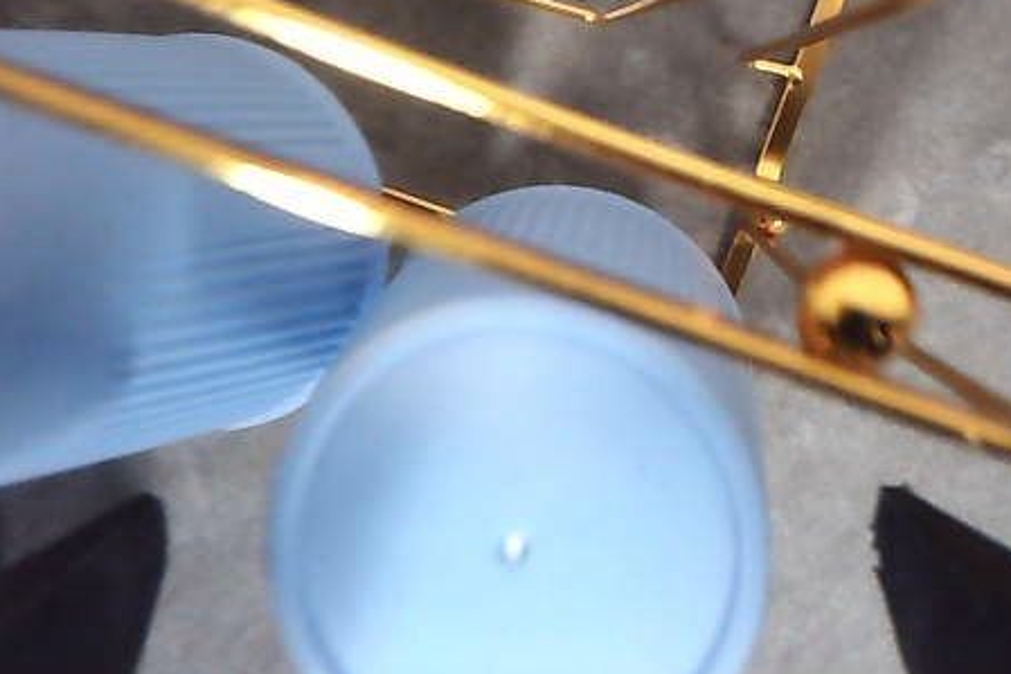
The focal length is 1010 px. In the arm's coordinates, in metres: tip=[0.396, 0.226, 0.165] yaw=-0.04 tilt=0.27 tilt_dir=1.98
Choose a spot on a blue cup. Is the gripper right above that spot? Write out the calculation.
Blue cup: at (516, 542)
Where the gripper would land: (525, 525)
Offset right in the image ≈ 0.001 m
Offset up in the image ≈ 0.003 m
Image right, in the arm's axes = (cos(yaw), sin(yaw)) = (cos(-0.04), sin(-0.04)) = (0.999, -0.040)
Image up, in the arm's axes = (-sin(yaw), cos(yaw)) = (0.040, 0.999)
Move = offset right × image right + offset up × image up = 0.001 × (0.999, -0.040) + 0.003 × (0.040, 0.999) = (0.001, 0.003) m
Goal = tip + move = (0.396, 0.226) + (0.001, 0.003) = (0.397, 0.229) m
Length of the move = √(0.001² + 0.003²) = 0.003 m
Lined up (within 0.02 m)? 0.003 < 0.02, so yes
